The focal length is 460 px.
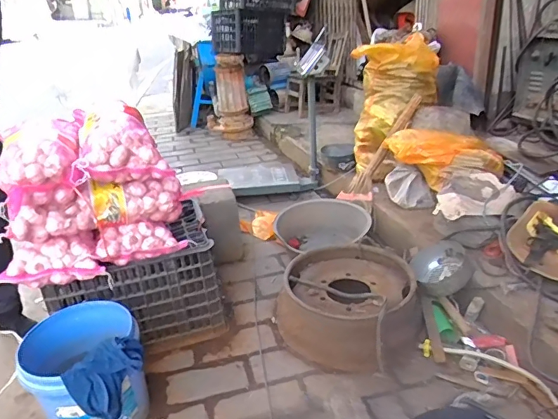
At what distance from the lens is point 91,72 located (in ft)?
5.616

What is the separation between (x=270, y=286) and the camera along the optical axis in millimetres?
1771

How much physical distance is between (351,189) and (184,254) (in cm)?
106.2

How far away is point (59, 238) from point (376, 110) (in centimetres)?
141.0

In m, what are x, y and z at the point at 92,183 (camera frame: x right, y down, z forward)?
(-0.487, -0.067, 1.206)

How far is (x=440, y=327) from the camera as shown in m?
1.375

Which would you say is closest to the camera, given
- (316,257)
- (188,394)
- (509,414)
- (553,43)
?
(509,414)

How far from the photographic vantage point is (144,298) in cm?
135.4

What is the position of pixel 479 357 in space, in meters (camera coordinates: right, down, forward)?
(0.548, 0.404, 1.264)

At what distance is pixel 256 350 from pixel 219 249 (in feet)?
1.975

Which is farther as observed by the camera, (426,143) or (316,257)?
(426,143)

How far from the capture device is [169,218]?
134.4 centimetres

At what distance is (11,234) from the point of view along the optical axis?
1.122 meters

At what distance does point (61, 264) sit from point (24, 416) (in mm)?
636

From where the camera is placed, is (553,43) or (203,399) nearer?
(203,399)

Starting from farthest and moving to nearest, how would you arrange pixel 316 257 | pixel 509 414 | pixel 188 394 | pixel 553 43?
pixel 553 43 > pixel 316 257 > pixel 188 394 > pixel 509 414

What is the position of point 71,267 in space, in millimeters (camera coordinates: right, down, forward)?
(-537, 150, 1196)

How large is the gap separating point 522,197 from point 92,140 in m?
1.338

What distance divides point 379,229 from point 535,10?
3.948ft

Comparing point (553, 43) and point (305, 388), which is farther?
point (553, 43)

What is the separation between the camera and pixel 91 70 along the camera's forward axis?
171.0 cm

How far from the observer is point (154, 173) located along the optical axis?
1244mm

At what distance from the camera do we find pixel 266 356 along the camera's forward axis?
54.51 inches
